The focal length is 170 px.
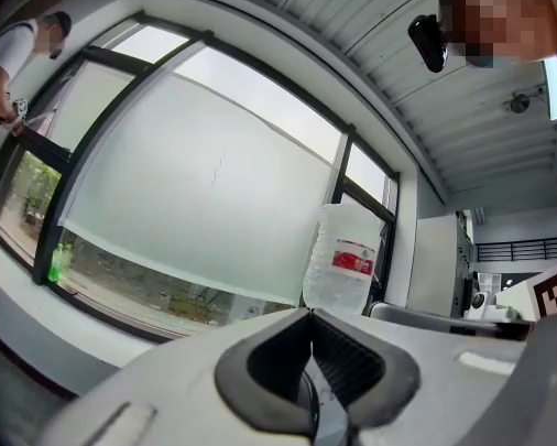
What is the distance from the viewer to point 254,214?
42.04 inches

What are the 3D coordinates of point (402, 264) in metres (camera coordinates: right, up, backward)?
(1.167, -0.407, -1.284)

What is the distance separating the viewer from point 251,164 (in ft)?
3.593

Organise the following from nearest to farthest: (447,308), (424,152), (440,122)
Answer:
(447,308) < (440,122) < (424,152)

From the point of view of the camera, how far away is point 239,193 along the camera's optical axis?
3.428 feet

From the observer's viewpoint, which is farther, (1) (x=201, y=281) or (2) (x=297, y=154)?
(2) (x=297, y=154)

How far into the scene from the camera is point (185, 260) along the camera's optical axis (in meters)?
0.887

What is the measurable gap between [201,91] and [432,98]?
2.009 metres

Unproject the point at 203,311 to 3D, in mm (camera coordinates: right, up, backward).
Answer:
(-475, -530, -932)

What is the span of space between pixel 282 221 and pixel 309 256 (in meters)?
0.320

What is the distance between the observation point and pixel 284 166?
3.892 feet

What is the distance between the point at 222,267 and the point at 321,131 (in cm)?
139.0

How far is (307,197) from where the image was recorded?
4.045 ft

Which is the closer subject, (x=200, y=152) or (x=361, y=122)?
(x=200, y=152)

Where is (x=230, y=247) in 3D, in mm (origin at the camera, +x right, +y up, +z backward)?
(-288, -143, -992)

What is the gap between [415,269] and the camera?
45.12 inches

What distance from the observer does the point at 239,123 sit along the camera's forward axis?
108.9cm

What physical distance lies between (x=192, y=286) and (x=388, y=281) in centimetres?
165.5

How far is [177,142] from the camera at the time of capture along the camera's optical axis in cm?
92.6

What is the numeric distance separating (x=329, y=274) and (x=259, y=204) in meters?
0.706

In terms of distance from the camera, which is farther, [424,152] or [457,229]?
[424,152]

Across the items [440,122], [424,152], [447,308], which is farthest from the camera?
[424,152]

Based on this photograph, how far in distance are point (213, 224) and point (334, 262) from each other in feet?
2.403
